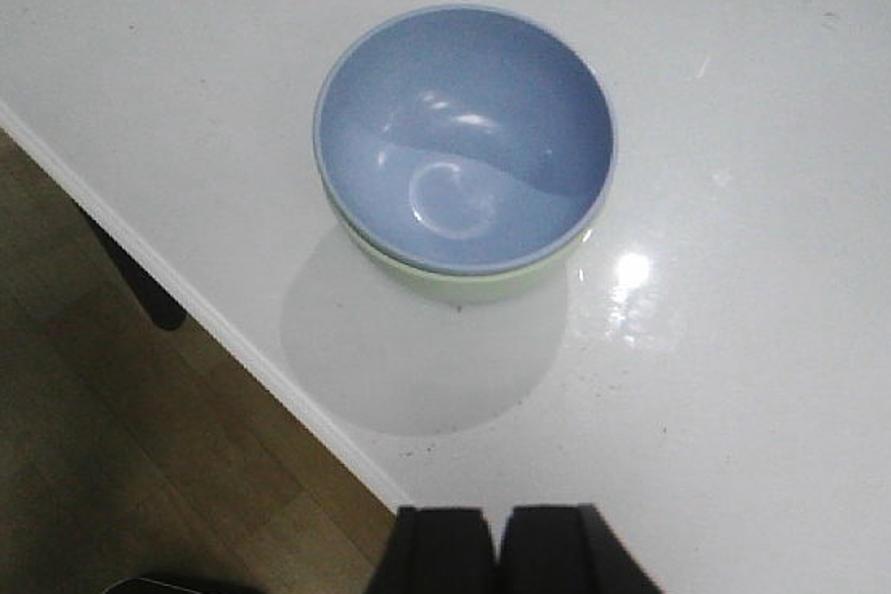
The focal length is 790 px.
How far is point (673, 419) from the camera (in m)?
0.374
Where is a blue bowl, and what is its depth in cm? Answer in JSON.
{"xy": [464, 126], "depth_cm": 41.2}
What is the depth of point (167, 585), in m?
0.978
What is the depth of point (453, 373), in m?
0.382
